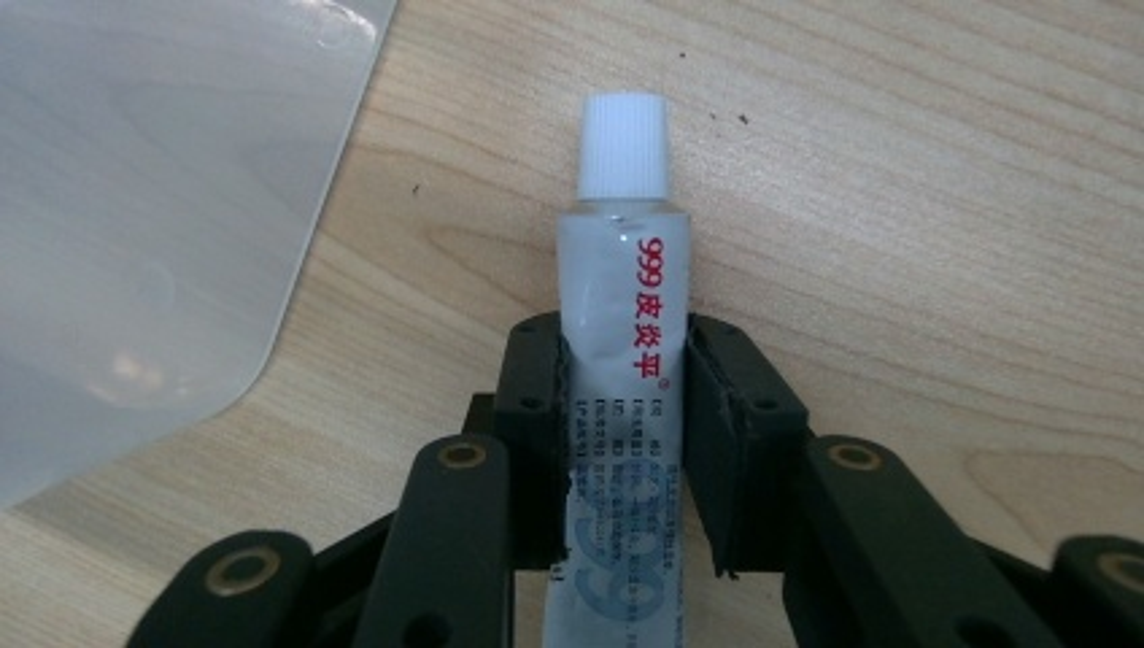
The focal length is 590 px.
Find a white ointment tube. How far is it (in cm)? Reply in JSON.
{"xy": [621, 365], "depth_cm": 8.1}
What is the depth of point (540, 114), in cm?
10.8
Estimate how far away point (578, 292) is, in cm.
8.1
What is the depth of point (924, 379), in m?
0.107
